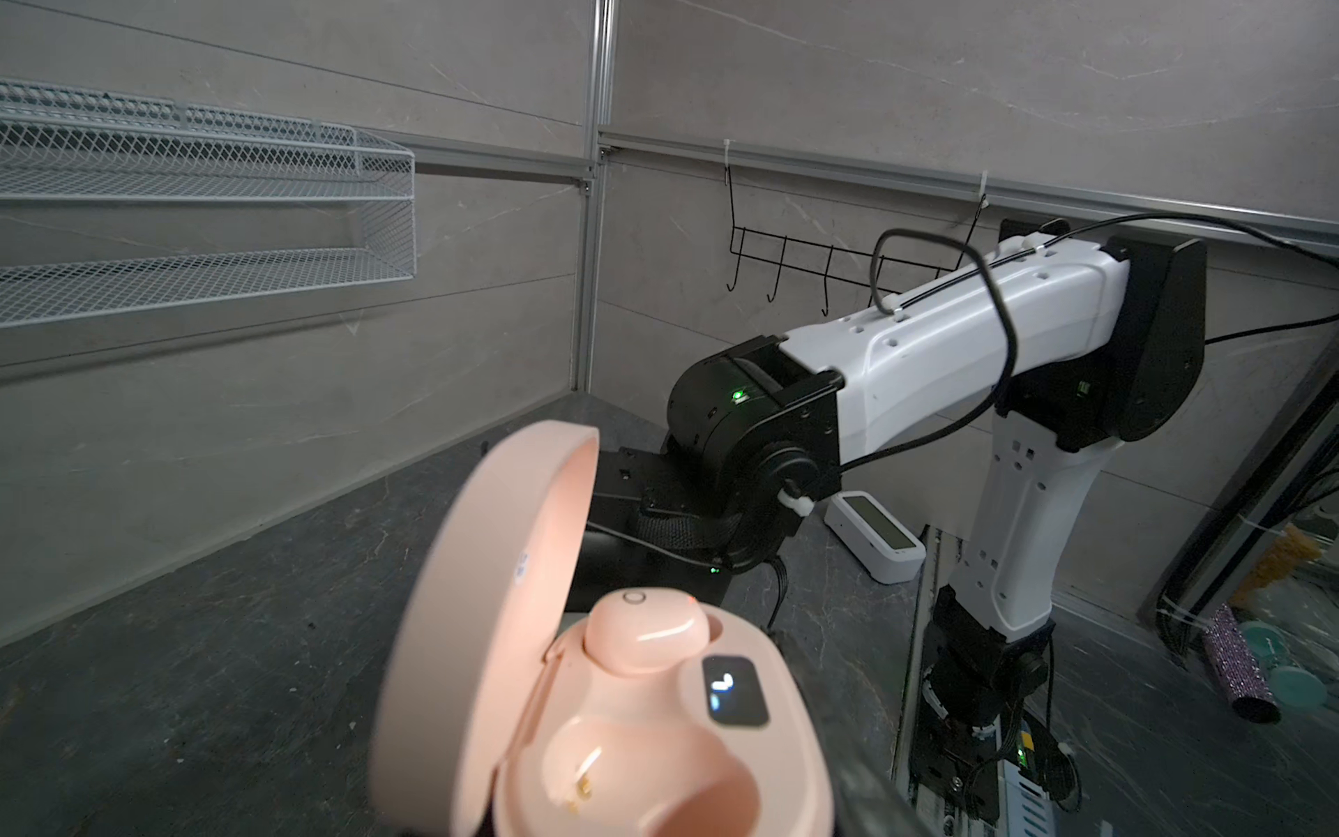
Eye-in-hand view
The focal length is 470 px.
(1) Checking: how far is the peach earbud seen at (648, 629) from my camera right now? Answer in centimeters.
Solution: The camera is 7.6 cm from the peach earbud seen at (648, 629).
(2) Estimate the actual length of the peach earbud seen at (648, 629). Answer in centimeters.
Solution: I'd guess 2.0 cm.
